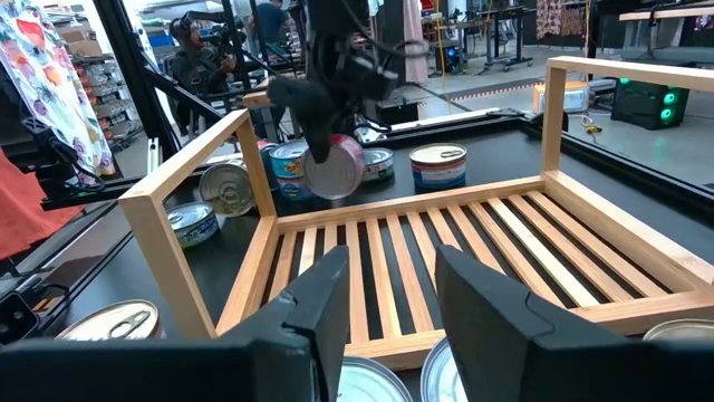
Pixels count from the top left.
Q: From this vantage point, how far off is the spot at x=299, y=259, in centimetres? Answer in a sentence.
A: The spot at x=299, y=259 appears at a camera distance of 43.4 centimetres.
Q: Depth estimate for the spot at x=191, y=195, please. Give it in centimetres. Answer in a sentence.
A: The spot at x=191, y=195 appears at a camera distance of 67.5 centimetres.
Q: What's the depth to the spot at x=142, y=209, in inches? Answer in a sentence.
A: The spot at x=142, y=209 lies at roughly 8.4 inches from the camera.
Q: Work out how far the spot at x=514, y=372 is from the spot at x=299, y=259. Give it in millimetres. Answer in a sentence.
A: Measured in 3D, the distance from the spot at x=514, y=372 to the spot at x=299, y=259 is 386 millimetres.
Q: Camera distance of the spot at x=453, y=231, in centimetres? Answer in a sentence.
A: The spot at x=453, y=231 has a depth from the camera of 43.6 centimetres.
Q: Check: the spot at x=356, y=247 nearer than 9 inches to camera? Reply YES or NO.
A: NO
